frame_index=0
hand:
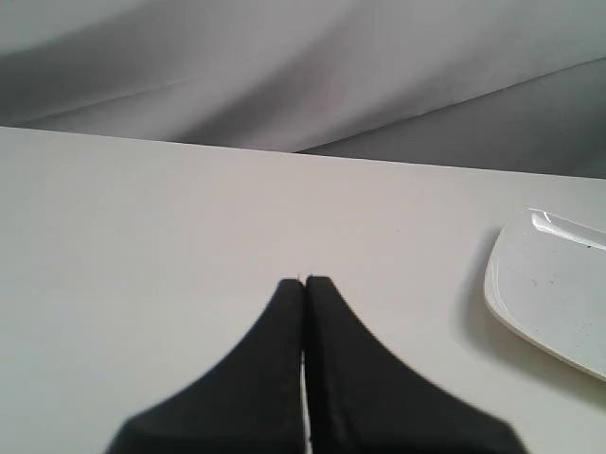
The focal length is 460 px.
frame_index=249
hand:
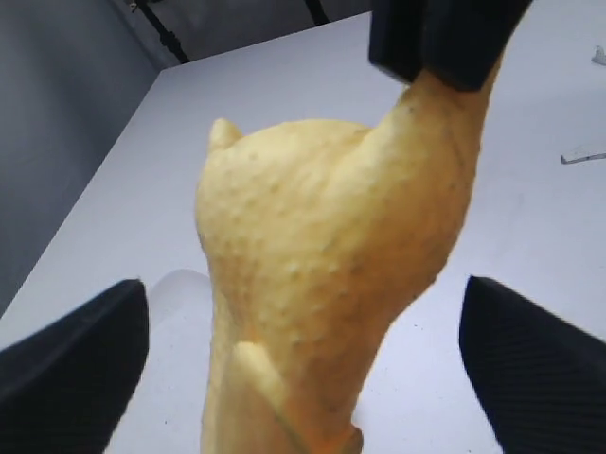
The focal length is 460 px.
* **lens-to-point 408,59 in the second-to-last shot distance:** 0.677 m
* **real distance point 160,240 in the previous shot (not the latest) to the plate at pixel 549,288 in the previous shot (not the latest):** 0.381 m
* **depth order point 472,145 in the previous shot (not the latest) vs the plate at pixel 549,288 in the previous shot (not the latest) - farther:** Point 472,145 in the previous shot (not the latest)
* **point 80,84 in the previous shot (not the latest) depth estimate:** 0.649 m
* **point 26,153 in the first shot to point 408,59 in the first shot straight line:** 0.529 m
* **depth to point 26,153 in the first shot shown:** 0.593 m
